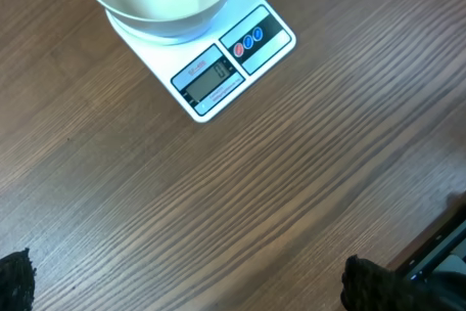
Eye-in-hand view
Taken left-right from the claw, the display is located 2.6 centimeters right.
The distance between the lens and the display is 37.3 centimeters.
